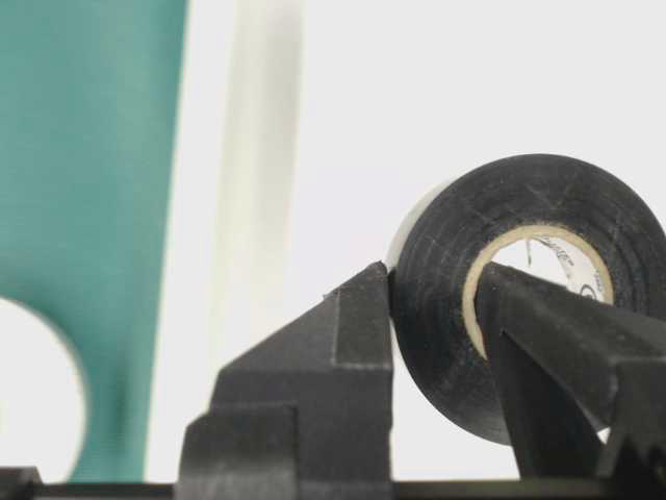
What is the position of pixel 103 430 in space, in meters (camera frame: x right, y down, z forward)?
(-0.073, 0.055, 0.219)

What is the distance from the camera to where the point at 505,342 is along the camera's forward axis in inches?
5.55

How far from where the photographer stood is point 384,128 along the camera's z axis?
0.248 meters

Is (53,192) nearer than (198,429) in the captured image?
No

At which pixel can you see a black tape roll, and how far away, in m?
(439, 281), 0.155 m

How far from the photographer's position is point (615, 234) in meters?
0.156

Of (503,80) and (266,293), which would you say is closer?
(266,293)

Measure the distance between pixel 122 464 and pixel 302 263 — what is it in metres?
0.089

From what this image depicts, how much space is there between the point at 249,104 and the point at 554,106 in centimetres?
12.0

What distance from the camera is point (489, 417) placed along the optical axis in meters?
0.156

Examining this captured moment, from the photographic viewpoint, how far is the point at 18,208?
0.219m

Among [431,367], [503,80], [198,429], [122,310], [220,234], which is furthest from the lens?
[503,80]

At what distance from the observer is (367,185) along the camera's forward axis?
0.802ft

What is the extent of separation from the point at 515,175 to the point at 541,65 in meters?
0.129

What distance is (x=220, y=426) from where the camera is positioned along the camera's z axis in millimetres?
75

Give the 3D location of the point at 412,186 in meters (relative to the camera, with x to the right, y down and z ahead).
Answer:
(0.031, -0.027, 0.248)

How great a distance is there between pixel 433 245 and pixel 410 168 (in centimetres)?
9.9

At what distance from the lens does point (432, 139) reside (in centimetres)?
25.1
